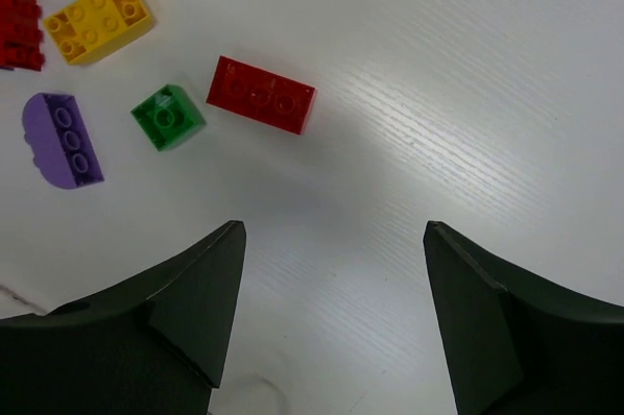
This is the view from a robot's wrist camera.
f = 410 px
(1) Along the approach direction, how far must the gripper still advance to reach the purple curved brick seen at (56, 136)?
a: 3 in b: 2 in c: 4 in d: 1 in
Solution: c
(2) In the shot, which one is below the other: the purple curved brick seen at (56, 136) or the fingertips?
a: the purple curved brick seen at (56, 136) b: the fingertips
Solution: b
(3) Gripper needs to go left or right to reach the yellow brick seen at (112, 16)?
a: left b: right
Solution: a
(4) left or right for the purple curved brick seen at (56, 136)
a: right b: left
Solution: b
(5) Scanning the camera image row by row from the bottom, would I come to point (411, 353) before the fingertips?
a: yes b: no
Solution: a
